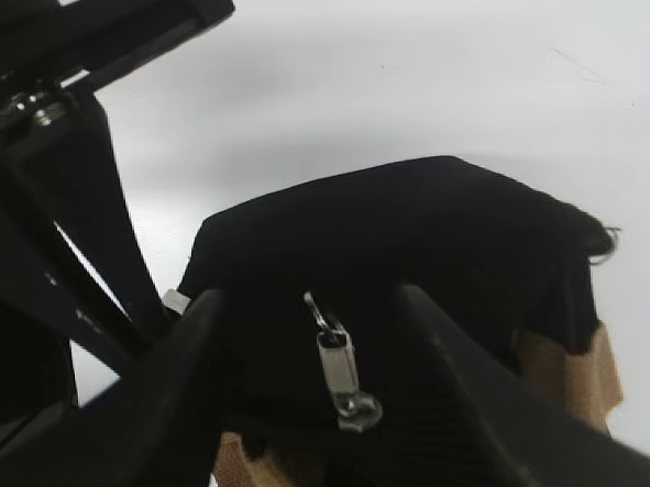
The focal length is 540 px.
Operator: Of the surface at [179, 414] and the surface at [376, 108], which lies nearer to the camera?
Robot: the surface at [179, 414]
Operator: Is the surface at [399, 148] or is the surface at [51, 96] the farther one from the camera?
Robot: the surface at [399, 148]
Operator: Is it the surface at [185, 185] or the surface at [18, 460] that's farther from the camera?
Robot: the surface at [185, 185]
Operator: Can you measure the surface at [476, 55] to the surface at [18, 460]? Roughly is fine.
Robot: ~13 inches
Operator: Compute the depth of the surface at [476, 55] in camera coordinates. Roughly is fine.
Robot: ~13 inches
Operator: Can you estimate how far the surface at [179, 414] is from the surface at [376, 108]? Roughly is fine.
Robot: ~11 inches
